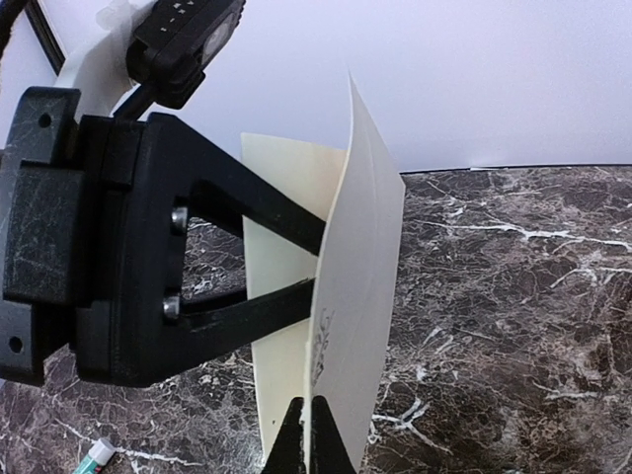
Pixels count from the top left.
greater camera distance (the spot at column 86, row 149, the glue stick @ column 95, row 455) = the glue stick @ column 95, row 455
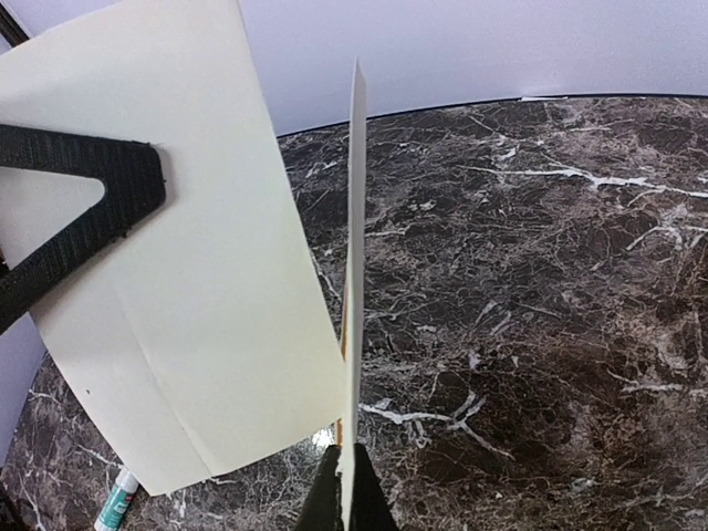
greater camera distance (the spot at column 419, row 336, the spot at column 256, row 344) = the spot at column 419, row 336
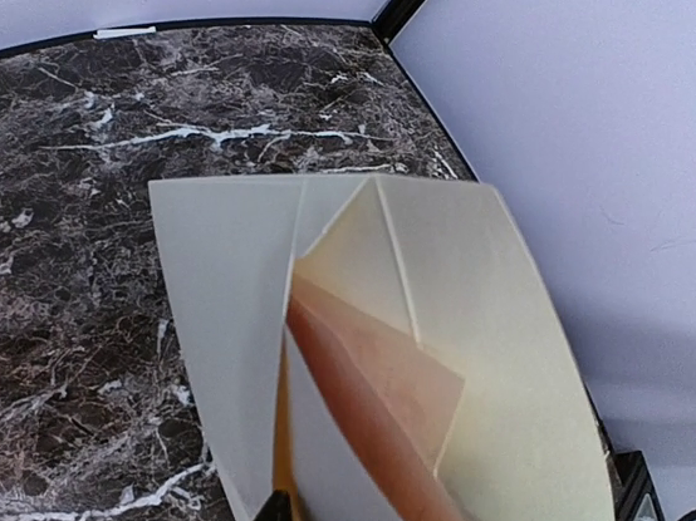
greater camera distance (the spot at column 87, row 435, the spot at column 201, row 99) = the spot at column 201, row 99
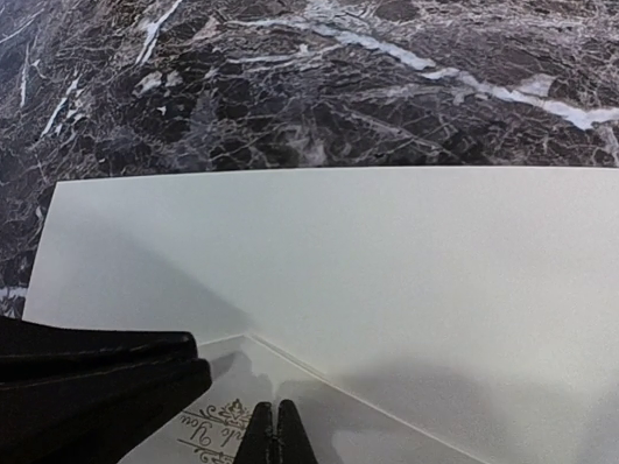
greater camera distance (the spot at column 464, row 240, the spot at column 353, row 55) = the spot at column 353, row 55
